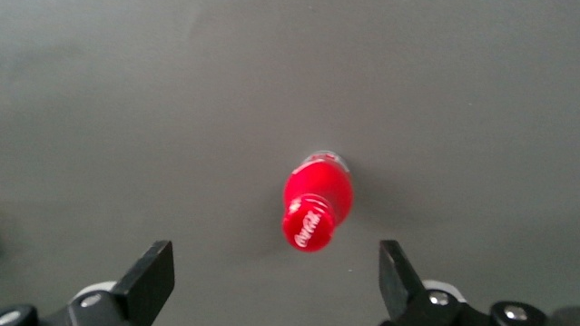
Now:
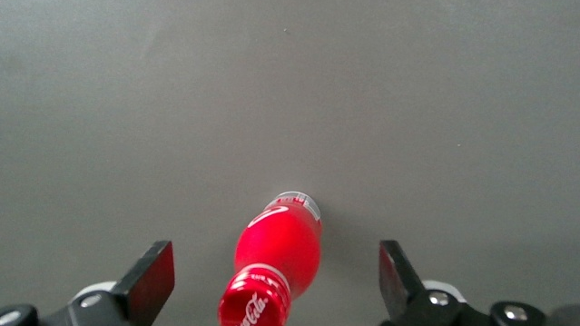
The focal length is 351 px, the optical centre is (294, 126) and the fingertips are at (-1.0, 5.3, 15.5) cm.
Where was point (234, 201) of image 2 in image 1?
[272, 160]
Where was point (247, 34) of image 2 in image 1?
[277, 12]
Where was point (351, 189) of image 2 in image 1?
[376, 146]
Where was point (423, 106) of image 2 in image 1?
[438, 71]
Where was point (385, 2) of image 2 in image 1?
out of view
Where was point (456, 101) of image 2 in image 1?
[468, 65]
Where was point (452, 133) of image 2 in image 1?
[465, 95]
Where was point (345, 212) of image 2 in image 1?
[372, 167]
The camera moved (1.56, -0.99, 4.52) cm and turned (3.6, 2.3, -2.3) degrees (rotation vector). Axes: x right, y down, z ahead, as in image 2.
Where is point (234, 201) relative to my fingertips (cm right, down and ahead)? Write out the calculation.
Match in image 1: (272, 160)
Lens distortion: small
Without the rotation = (272, 160) rotated by (-3.6, -2.3, 2.3) degrees = (256, 181)
Parallax in x = 256 − 234 = 22 px
Pixels from centre = 256 − 294 = -38 px
Depth = (focal length × move right − pixels from centre × move ahead) / parallax = (351 × 1.56 − (-38) × 4.52) / 22 = (547.56 − (-171.76)) / 22 = 719.32 / 22 = 32.7 cm
Right of the camera = (x − centre x) × depth / focal length = (234 − 294) × 32.7 / 351 = -5.6 cm
Down from the camera = (y − centre y) × depth / focal length = (201 − 126) × 32.7 / 351 = 7.0 cm
From the fingertips = (right, down, depth) − fingertips = (-5.6, 7.0, 32.7) − (-1.0, 5.3, 15.5) = (-4.6, 1.7, 17.2) cm
Between the fingers? no
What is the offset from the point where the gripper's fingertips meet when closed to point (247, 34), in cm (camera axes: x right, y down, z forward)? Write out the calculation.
Match in image 1: (277, 12)
Lens distortion: small
Without the rotation = (277, 12) rotated by (-3.6, -2.3, 2.3) degrees = (267, 35)
Parallax in x = 267 − 247 = 20 px
Pixels from centre = 267 − 294 = -27 px
Depth = (focal length × move right − pixels from centre × move ahead) / parallax = (351 × 1.56 − (-27) × 4.52) / 20 = (547.56 − (-122.04)) / 20 = 669.6 / 20 = 33.5 cm
Right of the camera = (x − centre x) × depth / focal length = (247 − 294) × 33.5 / 351 = -4.5 cm
Down from the camera = (y − centre y) × depth / focal length = (34 − 126) × 33.5 / 351 = -8.8 cm
From the fingertips = (right, down, depth) − fingertips = (-4.5, -8.8, 33.5) − (-1.0, 5.3, 15.5) = (-3.5, -14.1, 18.0) cm
Between the fingers? no
